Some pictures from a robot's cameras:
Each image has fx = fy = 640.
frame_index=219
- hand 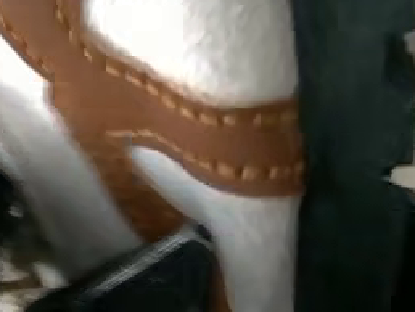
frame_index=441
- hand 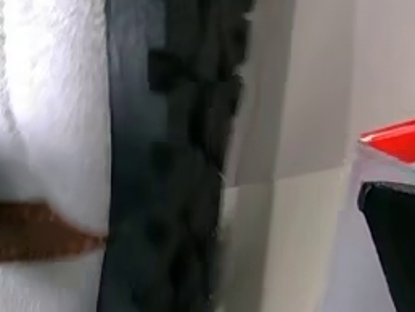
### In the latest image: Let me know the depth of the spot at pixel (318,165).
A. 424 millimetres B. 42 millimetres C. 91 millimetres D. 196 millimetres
A

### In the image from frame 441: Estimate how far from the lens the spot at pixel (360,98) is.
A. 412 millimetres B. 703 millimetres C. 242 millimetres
A

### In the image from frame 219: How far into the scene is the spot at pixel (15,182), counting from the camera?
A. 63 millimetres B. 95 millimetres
B

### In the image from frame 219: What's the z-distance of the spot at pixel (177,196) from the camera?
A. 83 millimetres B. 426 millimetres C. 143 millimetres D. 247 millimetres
A

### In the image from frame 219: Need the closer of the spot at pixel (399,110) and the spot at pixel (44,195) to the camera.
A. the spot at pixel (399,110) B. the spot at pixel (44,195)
A

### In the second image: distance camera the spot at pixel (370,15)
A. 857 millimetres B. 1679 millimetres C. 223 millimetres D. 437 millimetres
D

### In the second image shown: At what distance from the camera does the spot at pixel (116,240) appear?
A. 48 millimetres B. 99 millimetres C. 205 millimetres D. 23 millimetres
B

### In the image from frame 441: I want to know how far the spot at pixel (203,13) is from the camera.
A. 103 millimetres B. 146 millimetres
A

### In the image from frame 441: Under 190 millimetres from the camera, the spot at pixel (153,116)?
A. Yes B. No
A

